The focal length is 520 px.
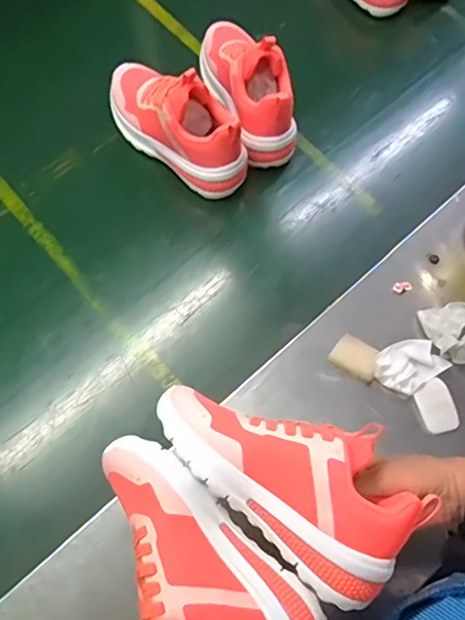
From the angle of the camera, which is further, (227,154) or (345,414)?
(227,154)

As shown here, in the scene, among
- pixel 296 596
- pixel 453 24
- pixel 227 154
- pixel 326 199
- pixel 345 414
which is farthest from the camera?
pixel 453 24

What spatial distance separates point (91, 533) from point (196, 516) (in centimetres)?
15.6

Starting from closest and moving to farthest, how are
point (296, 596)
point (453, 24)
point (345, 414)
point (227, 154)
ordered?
point (296, 596), point (345, 414), point (227, 154), point (453, 24)

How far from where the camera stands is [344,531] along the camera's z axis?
14.34 inches

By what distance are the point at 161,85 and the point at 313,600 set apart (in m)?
0.578

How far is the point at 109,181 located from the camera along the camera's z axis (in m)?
0.695

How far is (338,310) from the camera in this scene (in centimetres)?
60.0

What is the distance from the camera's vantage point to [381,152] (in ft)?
2.399

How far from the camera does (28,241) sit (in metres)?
0.659

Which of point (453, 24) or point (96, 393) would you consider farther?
point (453, 24)

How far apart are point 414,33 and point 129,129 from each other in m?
0.463

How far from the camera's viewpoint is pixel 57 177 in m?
0.700

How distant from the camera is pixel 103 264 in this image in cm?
64.3

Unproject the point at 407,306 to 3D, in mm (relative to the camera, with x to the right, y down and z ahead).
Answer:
(201, -2, 614)

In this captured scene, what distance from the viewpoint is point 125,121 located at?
699 mm

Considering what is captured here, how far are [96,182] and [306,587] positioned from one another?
1.787 feet

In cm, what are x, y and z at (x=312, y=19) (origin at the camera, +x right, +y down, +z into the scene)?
(12.5, -45.7, 89.8)

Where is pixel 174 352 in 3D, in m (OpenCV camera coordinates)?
(-0.067, 0.050, 0.590)

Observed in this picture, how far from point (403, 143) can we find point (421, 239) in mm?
163

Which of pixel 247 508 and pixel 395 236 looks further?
pixel 395 236

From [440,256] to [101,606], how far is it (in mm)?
537

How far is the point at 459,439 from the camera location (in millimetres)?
551
